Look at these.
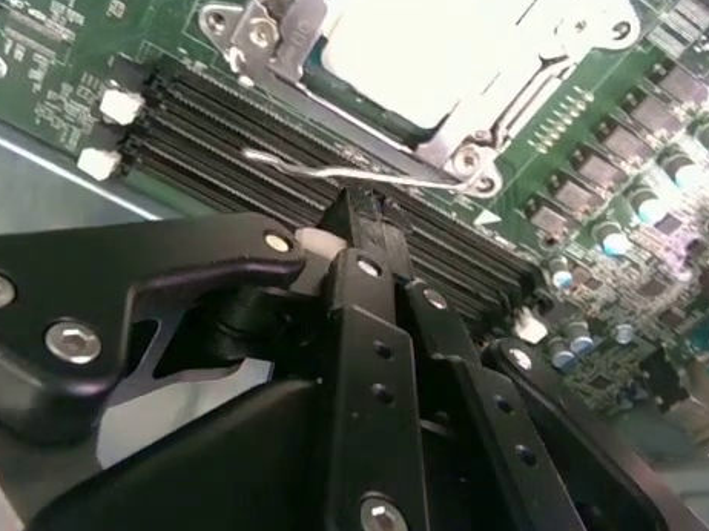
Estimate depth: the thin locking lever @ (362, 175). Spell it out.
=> Nineteen centimetres.
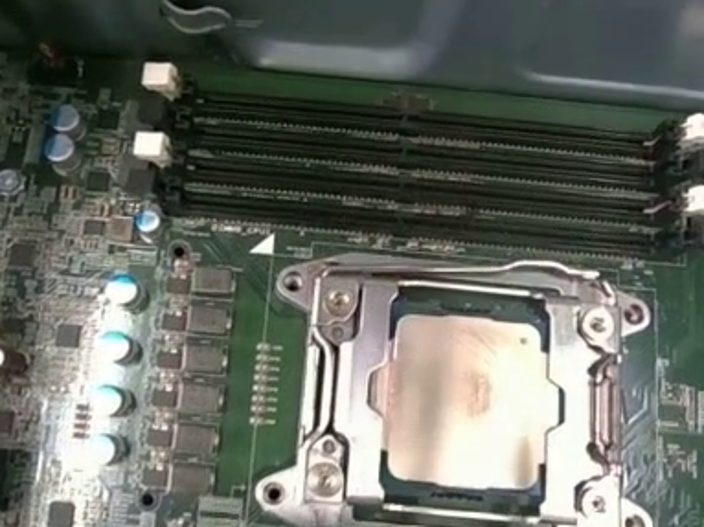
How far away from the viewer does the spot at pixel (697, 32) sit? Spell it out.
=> Nineteen centimetres.
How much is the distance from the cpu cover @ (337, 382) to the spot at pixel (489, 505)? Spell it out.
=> Five centimetres.
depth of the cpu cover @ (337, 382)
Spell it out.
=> Nineteen centimetres.
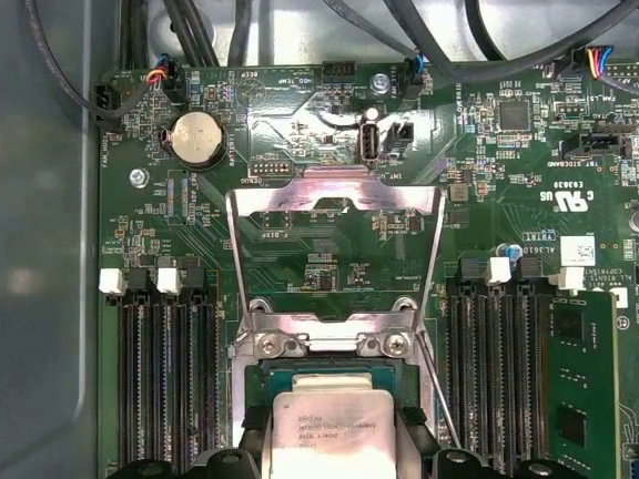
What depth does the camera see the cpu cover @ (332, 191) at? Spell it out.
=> Seventeen centimetres.
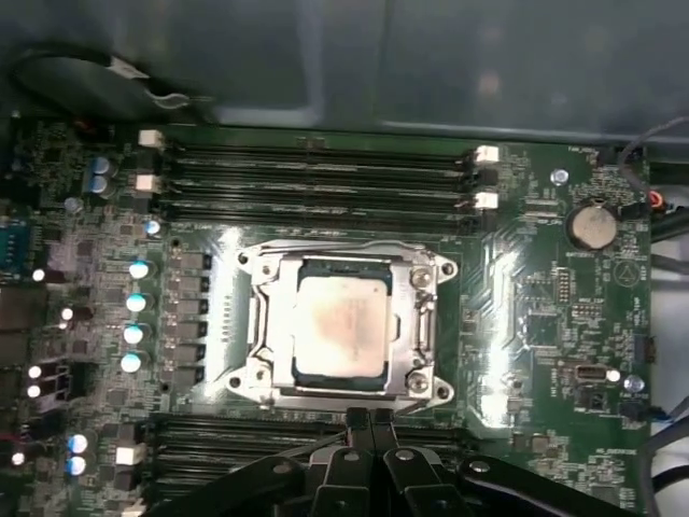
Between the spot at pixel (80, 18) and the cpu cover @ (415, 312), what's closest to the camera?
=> The spot at pixel (80, 18).
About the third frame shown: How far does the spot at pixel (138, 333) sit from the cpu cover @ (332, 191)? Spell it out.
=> Nine centimetres.
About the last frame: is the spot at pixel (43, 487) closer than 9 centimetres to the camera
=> No.
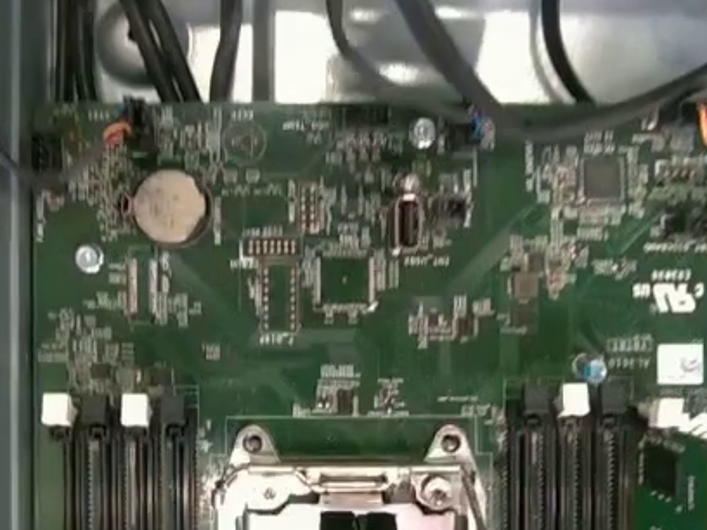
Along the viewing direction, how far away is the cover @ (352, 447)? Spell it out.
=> Nineteen centimetres.
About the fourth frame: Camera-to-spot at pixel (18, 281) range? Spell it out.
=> Nineteen centimetres.
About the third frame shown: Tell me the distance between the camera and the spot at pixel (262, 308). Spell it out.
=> Seventeen centimetres.
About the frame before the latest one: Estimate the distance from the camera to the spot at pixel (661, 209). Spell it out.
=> Eighteen centimetres.
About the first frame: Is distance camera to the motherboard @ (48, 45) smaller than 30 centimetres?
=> Yes.
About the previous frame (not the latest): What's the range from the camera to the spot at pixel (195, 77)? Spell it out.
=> Seventeen centimetres.
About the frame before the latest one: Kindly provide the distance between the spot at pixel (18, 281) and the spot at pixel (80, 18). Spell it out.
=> Twelve centimetres.
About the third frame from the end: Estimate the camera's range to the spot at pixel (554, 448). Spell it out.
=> Fifteen centimetres.
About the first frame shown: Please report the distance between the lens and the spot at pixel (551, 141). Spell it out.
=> Eighteen centimetres.
